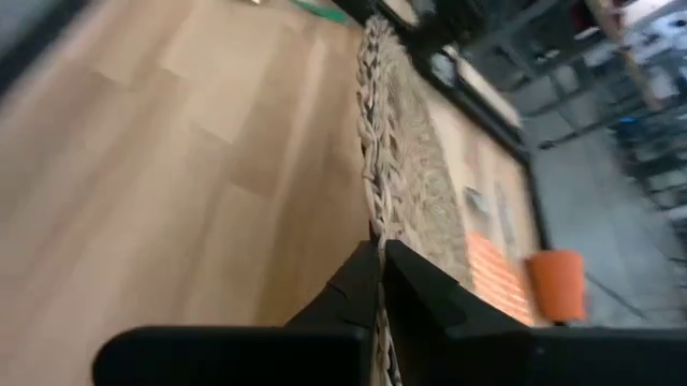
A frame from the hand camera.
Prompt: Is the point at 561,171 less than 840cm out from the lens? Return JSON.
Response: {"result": true}

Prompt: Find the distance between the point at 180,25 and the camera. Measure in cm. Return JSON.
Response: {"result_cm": 31.3}

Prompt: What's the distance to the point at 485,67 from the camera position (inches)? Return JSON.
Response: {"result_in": 131.9}

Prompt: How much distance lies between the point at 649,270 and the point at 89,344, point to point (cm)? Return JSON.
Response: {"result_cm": 584.7}

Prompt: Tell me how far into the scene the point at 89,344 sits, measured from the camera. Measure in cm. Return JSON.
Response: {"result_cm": 19.2}

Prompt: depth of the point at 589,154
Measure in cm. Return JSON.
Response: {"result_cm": 470.2}

